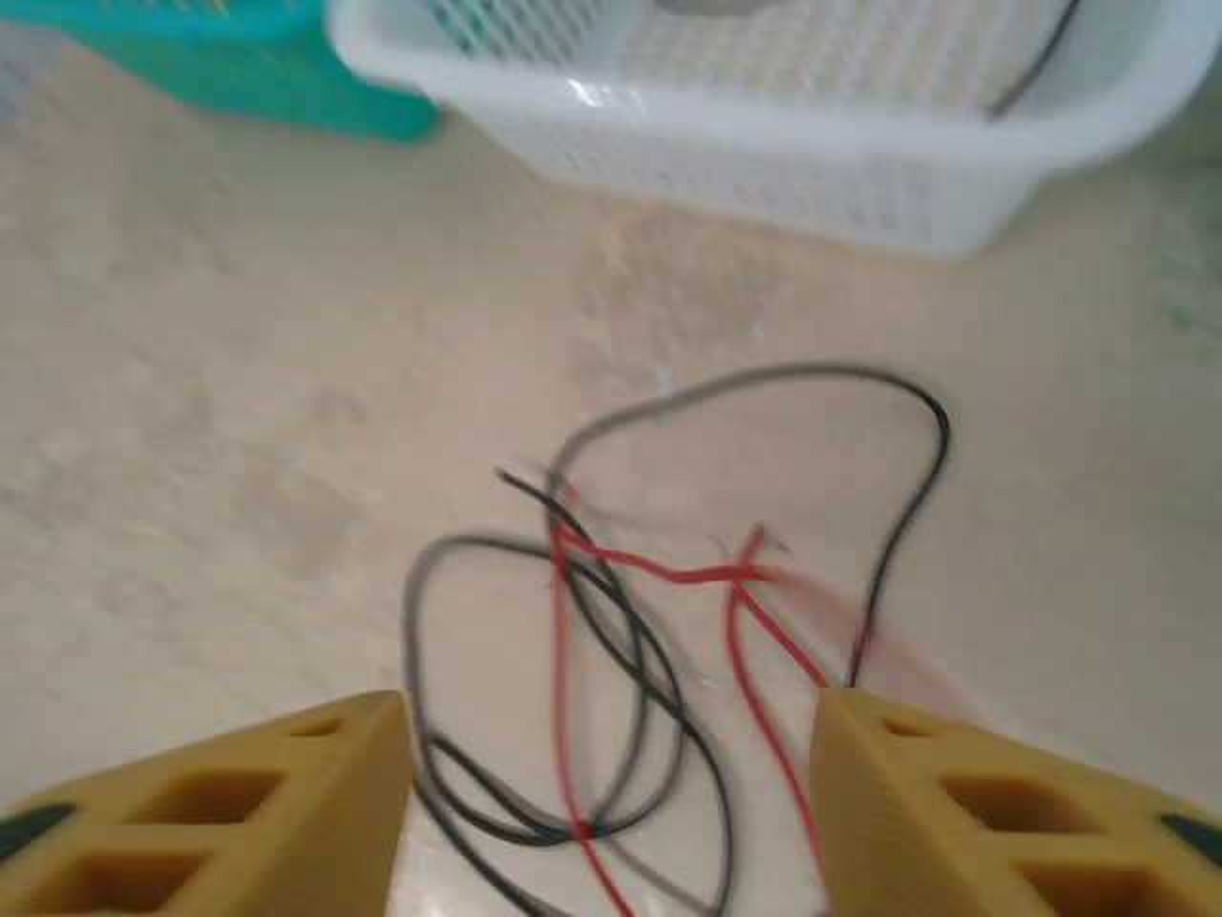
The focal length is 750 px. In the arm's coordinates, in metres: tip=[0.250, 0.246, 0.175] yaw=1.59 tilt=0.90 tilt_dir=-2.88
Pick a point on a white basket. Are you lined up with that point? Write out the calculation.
White basket: pixel (821, 115)
Spot straight below the gripper: (767, 753)
Offset right in the picture ~ 0.039 m
Offset up in the picture ~ 0.144 m
Picture right, in the arm's axes = (cos(yaw), sin(yaw)) = (cos(1.59), sin(1.59)) = (-0.019, 1.000)
Picture up, in the arm's axes = (-sin(yaw), cos(yaw)) = (-1.000, -0.019)
Move = offset right * picture right + offset up * picture up = 0.039 * (-0.019, 1.000) + 0.144 * (-1.000, -0.019) = (-0.145, 0.036) m
Target = tip + move = (0.250, 0.246) + (-0.145, 0.036) = (0.105, 0.282) m
Length of the move = sqrt((-0.145)**2 + 0.036**2) = 0.149 m
Lined up (within 0.02 m)? 0.149 >= 0.02, so no
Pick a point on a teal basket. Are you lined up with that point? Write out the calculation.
Teal basket: pixel (256, 58)
Spot straight below the gripper: (767, 753)
Offset right in the picture ~ -0.183 m
Offset up in the picture ~ 0.275 m
Picture right, in the arm's axes = (cos(yaw), sin(yaw)) = (cos(1.59), sin(1.59)) = (-0.019, 1.000)
Picture up, in the arm's axes = (-sin(yaw), cos(yaw)) = (-1.000, -0.019)
Move = offset right * picture right + offset up * picture up = -0.183 * (-0.019, 1.000) + 0.275 * (-1.000, -0.019) = (-0.272, -0.188) m
Target = tip + move = (0.250, 0.246) + (-0.272, -0.188) = (-0.022, 0.058) m
Length of the move = sqrt((-0.272)**2 + (-0.188)**2) = 0.331 m
Lined up (within 0.02 m)? 0.331 >= 0.02, so no
